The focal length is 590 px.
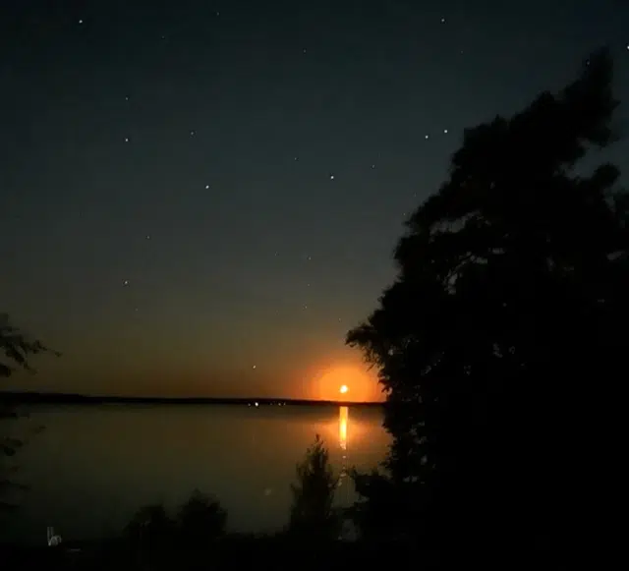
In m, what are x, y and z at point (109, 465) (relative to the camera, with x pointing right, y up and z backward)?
(-22.55, -19.79, -65.19)

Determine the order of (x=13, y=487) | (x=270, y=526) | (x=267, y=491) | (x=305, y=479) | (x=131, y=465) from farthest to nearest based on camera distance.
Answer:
(x=131, y=465) → (x=267, y=491) → (x=270, y=526) → (x=305, y=479) → (x=13, y=487)

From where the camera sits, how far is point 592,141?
9.24 m

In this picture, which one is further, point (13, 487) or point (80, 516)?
point (80, 516)

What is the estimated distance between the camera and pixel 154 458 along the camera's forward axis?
2776 inches

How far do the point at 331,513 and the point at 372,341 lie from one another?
1137 centimetres

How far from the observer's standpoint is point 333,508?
2061cm

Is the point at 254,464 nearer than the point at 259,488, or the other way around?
the point at 259,488

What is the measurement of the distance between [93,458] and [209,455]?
14.2 meters

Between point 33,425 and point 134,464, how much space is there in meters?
59.3

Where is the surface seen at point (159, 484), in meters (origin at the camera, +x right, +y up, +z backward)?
(-13.67, -17.53, -52.31)

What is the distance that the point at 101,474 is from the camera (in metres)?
58.8

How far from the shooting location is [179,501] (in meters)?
43.8

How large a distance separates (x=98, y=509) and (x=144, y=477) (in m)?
14.4

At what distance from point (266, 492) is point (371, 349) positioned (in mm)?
43093

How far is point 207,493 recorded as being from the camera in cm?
4728

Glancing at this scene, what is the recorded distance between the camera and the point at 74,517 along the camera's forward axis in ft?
127

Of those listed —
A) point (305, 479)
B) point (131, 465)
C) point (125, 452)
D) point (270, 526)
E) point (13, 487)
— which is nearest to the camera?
point (13, 487)

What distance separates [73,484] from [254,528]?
23495 mm

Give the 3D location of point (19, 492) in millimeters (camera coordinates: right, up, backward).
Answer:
(-4853, -3408, -9734)

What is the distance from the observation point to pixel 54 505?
138 ft

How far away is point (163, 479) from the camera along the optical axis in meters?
55.8

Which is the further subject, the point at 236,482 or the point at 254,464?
the point at 254,464
